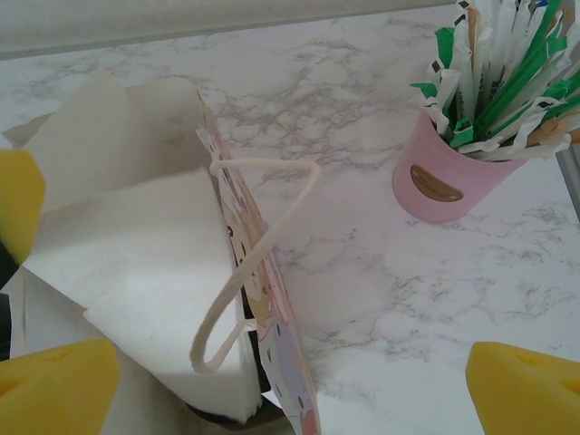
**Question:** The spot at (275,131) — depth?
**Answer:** 49.3 centimeters

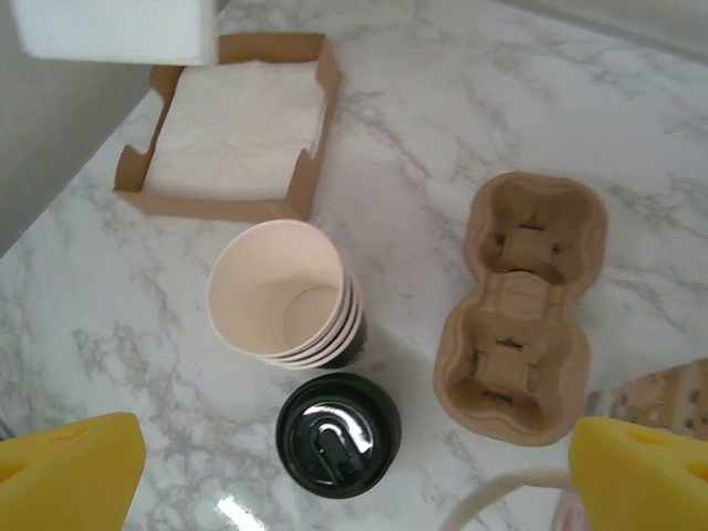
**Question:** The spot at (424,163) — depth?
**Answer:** 45.6 centimeters

